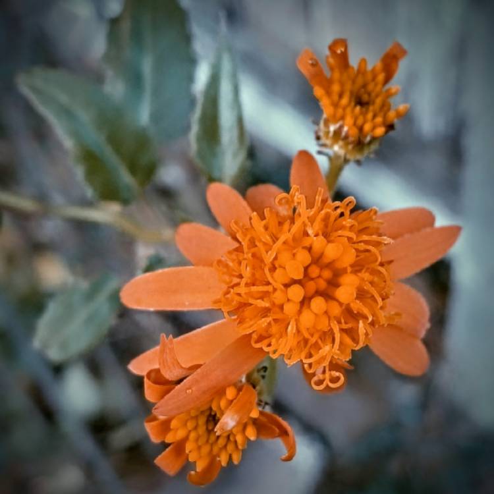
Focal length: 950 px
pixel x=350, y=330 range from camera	98 mm
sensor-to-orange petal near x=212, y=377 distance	94 mm
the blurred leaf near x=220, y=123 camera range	117 mm
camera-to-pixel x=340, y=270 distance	98 mm
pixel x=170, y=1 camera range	127 mm
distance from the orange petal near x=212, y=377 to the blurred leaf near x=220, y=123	36 mm
